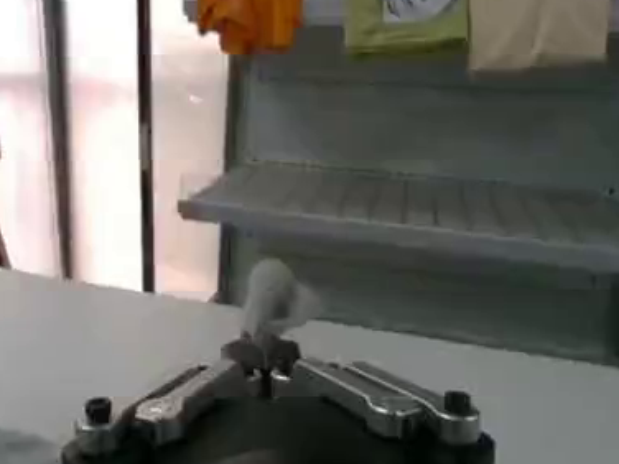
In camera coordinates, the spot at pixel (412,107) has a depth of 1.27m.
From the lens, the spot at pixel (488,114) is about 1.24m away.
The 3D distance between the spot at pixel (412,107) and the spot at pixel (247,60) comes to 0.40m.
